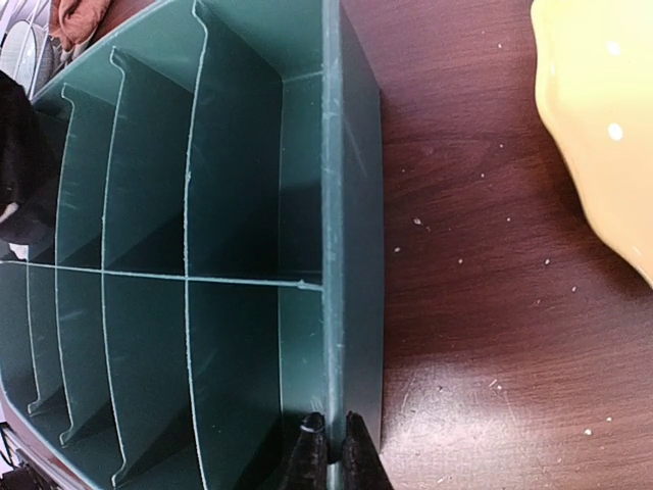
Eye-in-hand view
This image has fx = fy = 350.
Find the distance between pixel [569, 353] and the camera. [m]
0.12 metres

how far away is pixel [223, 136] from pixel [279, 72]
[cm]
6 centimetres

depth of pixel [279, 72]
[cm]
17 centimetres

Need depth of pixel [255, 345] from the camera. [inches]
6 inches

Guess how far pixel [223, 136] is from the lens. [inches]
5 inches

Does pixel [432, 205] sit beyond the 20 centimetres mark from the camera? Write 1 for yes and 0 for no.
0

